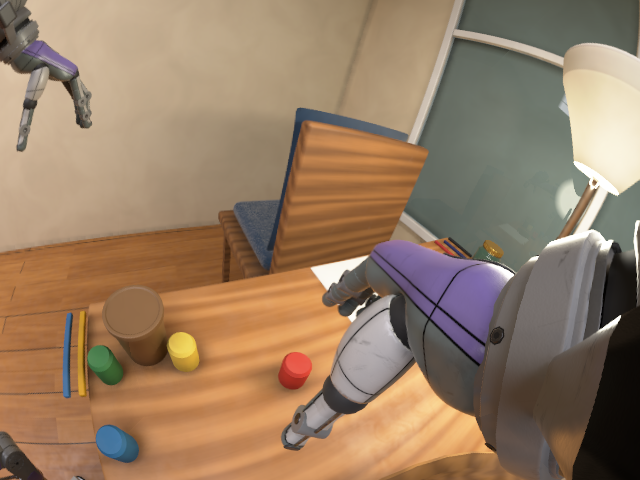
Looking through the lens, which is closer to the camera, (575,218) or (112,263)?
(575,218)

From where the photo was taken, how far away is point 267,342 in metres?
0.41

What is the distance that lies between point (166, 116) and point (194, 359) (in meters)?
1.46

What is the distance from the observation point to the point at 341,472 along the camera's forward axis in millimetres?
251

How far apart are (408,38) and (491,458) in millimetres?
1820

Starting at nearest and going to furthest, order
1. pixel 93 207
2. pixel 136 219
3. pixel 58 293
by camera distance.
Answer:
pixel 58 293 < pixel 93 207 < pixel 136 219

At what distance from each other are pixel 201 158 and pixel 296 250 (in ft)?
3.88

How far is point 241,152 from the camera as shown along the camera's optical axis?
162.2 centimetres

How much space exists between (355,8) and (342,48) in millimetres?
348

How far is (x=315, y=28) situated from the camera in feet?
4.22

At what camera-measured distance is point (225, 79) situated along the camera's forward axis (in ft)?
4.12

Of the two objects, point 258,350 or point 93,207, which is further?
point 93,207

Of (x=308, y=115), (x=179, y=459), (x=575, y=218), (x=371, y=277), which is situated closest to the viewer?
(x=371, y=277)

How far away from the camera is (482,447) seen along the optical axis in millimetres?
292

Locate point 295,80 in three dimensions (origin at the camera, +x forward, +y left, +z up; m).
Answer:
(1.483, 0.164, 1.069)

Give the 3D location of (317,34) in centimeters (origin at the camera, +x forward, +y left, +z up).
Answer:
(132.3, 1.7, 137.0)

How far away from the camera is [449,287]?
2.59 inches

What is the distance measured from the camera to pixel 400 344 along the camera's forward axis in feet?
0.26

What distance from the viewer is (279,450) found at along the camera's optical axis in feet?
0.86

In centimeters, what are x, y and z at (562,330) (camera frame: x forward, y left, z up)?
(2.6, -4.0, -1.5)

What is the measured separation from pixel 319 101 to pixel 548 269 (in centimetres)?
192.3

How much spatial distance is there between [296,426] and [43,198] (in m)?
1.98

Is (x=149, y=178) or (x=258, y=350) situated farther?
(x=149, y=178)
